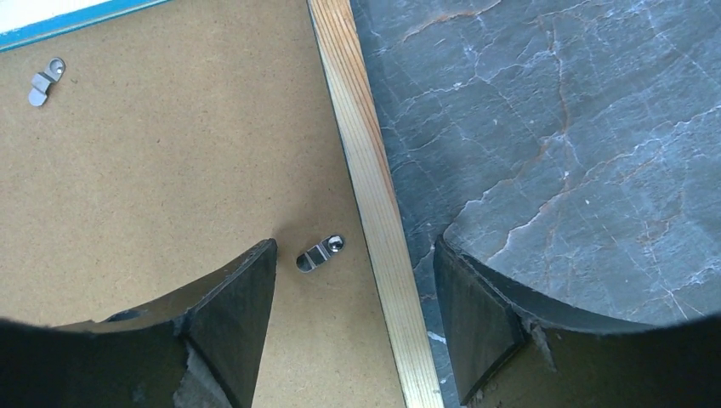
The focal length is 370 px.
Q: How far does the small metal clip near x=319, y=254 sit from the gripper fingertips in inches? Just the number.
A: 0.8
